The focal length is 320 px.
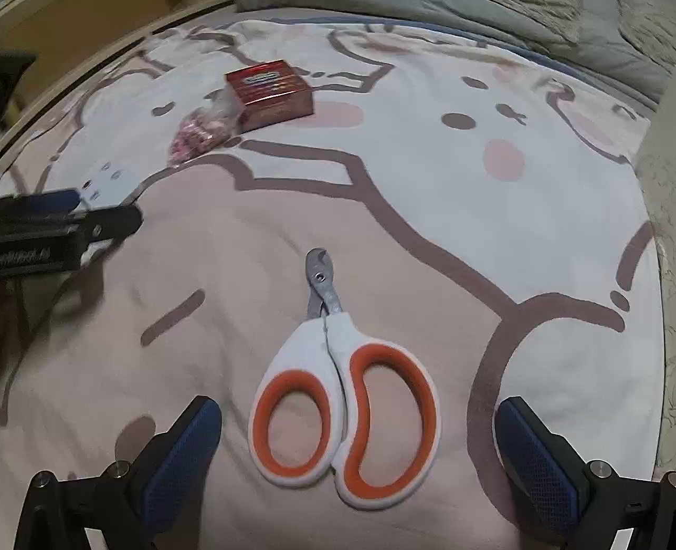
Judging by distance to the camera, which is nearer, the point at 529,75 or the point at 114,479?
the point at 114,479

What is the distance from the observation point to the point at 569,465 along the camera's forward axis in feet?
0.18

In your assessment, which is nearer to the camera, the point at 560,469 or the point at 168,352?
the point at 560,469

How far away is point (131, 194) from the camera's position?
0.578ft

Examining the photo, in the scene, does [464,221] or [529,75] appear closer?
[464,221]

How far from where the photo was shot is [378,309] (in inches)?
4.62

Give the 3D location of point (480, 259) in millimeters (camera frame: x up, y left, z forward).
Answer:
(8, -60, 129)

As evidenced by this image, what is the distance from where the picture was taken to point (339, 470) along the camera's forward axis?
83 millimetres

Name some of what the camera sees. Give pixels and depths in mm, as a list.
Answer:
- bag (200, 132): 189 mm

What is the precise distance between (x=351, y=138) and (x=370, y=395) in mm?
151

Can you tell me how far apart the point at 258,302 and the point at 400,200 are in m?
0.08

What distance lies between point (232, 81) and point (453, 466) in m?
0.28

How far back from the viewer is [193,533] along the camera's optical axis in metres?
0.07

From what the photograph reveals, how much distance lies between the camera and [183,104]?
252 mm

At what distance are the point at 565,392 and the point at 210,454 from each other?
0.13m

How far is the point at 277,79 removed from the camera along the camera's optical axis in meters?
0.21

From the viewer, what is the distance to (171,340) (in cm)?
11.4

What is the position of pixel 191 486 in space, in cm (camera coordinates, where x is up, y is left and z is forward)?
(-6.0, 4.4, 7.3)
